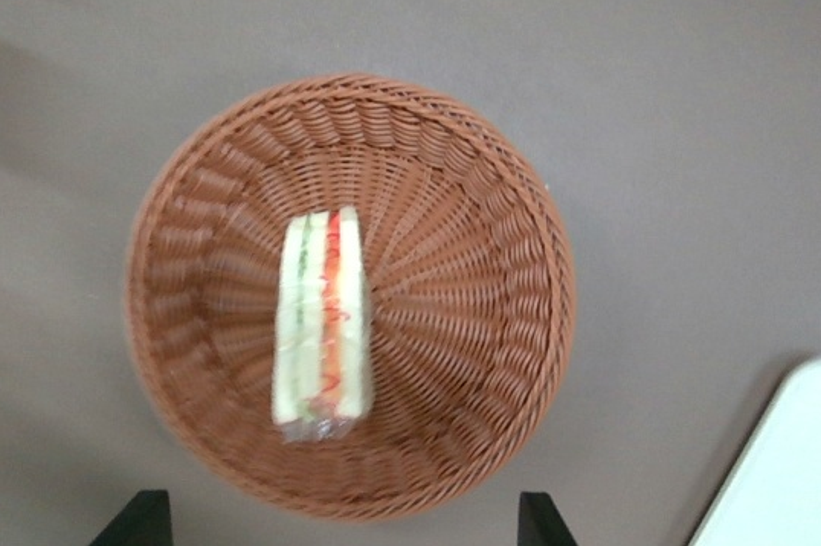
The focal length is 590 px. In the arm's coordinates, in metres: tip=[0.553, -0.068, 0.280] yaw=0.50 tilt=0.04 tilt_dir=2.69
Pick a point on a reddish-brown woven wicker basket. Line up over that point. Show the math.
Reddish-brown woven wicker basket: at (469, 261)
Going straight down, the gripper lands at: (383, 336)
Gap right in the picture ≈ 0.061 m
Gap up in the picture ≈ 0.053 m
Picture right, in the arm's axes = (cos(yaw), sin(yaw)) = (cos(0.50), sin(0.50)) = (0.878, 0.479)
Picture up, in the arm's axes = (-sin(yaw), cos(yaw)) = (-0.479, 0.878)
Move = gap right * picture right + gap up * picture up = 0.061 * (0.878, 0.479) + 0.053 * (-0.479, 0.878) = (0.028, 0.076) m
Goal = tip + move = (0.553, -0.068) + (0.028, 0.076) = (0.581, 0.008) m
Distance to move = sqrt(0.028^2 + 0.076^2) = 0.081 m
Lined up to begin with (within 0.02 m)? 0.081 >= 0.02, so no
